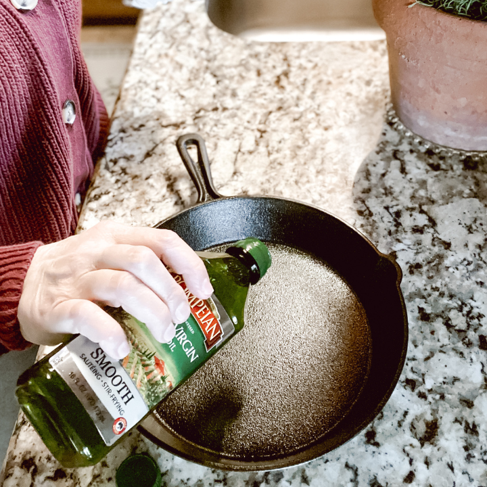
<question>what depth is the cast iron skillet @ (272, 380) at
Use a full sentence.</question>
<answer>The photo places the cast iron skillet @ (272, 380) at a depth of 0.537 m.</answer>
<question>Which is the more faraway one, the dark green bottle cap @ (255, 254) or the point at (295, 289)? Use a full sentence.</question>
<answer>Measured from the camera, the farther of the dark green bottle cap @ (255, 254) and the point at (295, 289) is the point at (295, 289).</answer>
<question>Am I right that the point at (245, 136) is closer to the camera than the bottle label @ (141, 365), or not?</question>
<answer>No</answer>
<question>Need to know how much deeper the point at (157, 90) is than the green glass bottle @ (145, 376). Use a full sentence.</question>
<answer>The extra depth of the point at (157, 90) over the green glass bottle @ (145, 376) is 0.309 m.</answer>
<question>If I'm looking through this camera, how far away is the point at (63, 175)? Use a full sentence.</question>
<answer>In this image, the depth of the point at (63, 175) is roughly 0.597 m.</answer>
